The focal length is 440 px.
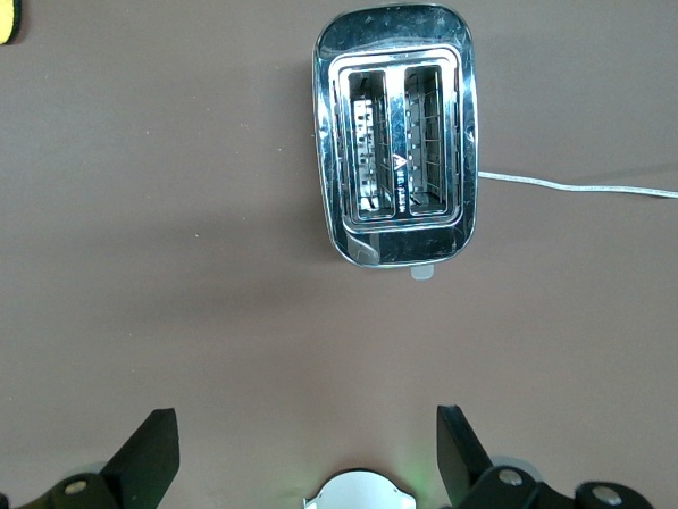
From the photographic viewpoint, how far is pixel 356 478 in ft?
2.35

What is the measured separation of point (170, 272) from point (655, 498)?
869mm

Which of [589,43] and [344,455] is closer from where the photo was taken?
[589,43]

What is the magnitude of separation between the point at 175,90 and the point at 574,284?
623mm

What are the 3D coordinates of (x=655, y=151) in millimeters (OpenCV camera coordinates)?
(428, -139, 591)

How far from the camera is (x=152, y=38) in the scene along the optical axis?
1.860 ft

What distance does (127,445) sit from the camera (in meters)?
0.12

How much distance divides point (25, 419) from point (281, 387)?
0.43 metres

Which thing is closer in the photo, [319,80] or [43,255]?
[319,80]

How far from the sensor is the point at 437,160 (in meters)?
0.45

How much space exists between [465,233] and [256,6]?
39.2 cm

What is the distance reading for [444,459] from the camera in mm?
142

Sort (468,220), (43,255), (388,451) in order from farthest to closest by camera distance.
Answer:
(388,451) → (43,255) → (468,220)

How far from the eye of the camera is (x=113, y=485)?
0.367 feet

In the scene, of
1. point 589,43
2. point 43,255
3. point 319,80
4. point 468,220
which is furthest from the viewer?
point 43,255

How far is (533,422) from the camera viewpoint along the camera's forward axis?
2.290ft

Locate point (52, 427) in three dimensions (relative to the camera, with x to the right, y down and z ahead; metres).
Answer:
(-0.475, 0.288, 0.719)

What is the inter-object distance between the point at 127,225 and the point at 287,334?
283 millimetres

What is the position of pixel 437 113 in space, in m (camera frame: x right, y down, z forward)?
(0.096, -0.137, 0.427)

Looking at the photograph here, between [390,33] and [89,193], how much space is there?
1.554 feet

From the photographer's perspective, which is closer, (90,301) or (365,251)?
(365,251)

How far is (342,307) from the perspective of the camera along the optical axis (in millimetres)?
656

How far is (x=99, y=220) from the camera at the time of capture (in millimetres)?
629
